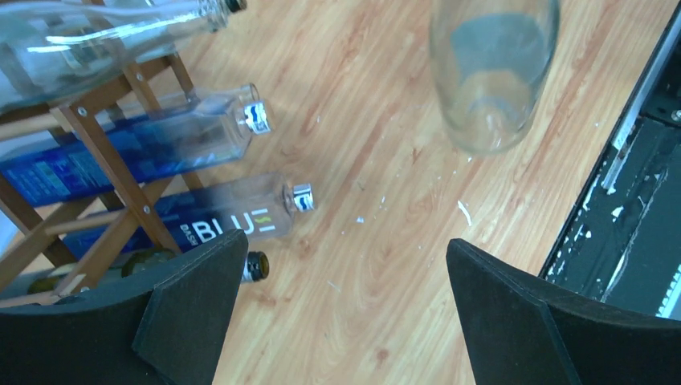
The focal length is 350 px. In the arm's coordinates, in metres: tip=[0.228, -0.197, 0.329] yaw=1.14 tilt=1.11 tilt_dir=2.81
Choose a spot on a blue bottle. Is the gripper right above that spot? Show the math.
Blue bottle: pixel (194, 136)
Spot straight below the gripper: (393, 266)
Gap right in the image ≈ -0.184 m
Gap up in the image ≈ 0.117 m
Image right, in the arm's axes = (cos(yaw), sin(yaw)) = (cos(1.14), sin(1.14)) = (0.418, 0.909)
Image up, in the arm's axes = (-sin(yaw), cos(yaw)) = (-0.909, 0.418)
Move = gap right × image right + gap up × image up = -0.184 × (0.418, 0.909) + 0.117 × (-0.909, 0.418) = (-0.183, -0.118) m
New position = tip + move = (0.228, -0.197) + (-0.183, -0.118) = (0.045, -0.315) m
Distance to move = √((-0.183)² + (-0.118)²) = 0.218 m
Lined up (within 0.02 m)? 0.218 ≥ 0.02, so no
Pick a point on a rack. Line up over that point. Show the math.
Rack: pixel (26, 120)
Spot straight below the gripper: (393, 266)
Gap right in the image ≈ -0.294 m
Gap up in the image ≈ 0.108 m
Image right, in the arm's axes = (cos(yaw), sin(yaw)) = (cos(1.14), sin(1.14)) = (0.418, 0.909)
Image up, in the arm's axes = (-sin(yaw), cos(yaw)) = (-0.909, 0.418)
Move = gap right × image right + gap up × image up = -0.294 × (0.418, 0.909) + 0.108 × (-0.909, 0.418) = (-0.221, -0.222) m
New position = tip + move = (0.228, -0.197) + (-0.221, -0.222) = (0.007, -0.419) m
Distance to move = √((-0.221)² + (-0.222)²) = 0.313 m
Lined up before moving (within 0.02 m)? 0.313 ≥ 0.02, so no
